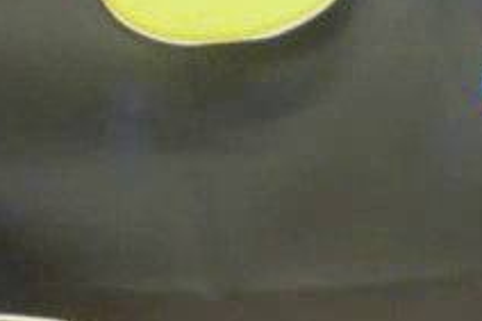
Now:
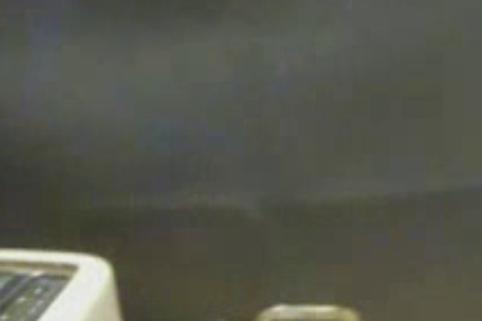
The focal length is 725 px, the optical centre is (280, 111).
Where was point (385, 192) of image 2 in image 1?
[320, 282]
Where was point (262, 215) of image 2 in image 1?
[223, 298]
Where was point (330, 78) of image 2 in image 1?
[270, 189]
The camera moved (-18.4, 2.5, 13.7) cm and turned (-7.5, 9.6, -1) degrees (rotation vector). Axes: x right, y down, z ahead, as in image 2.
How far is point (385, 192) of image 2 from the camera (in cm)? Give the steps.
Same point in image 1: (320, 282)
Lens distortion: too large to triangulate
Depth by eye ~ 64.8 cm
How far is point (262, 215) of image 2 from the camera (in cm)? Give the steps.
Same point in image 1: (223, 298)
Lens distortion: too large to triangulate
Depth by eye ~ 65.5 cm
